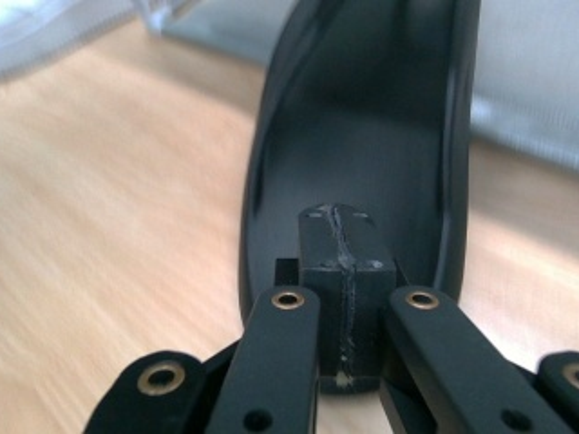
Query: Estimate how far from the lens the spot at (485, 105) is. Report lengths in cm.
Result: 20.6
Query: Tell me the distance between the camera and the spot at (417, 241). Report lengths in cm.
Result: 16.9
Query: What's the additional depth of the spot at (64, 75) compared with the spot at (503, 315) (cm)?
Result: 18.3
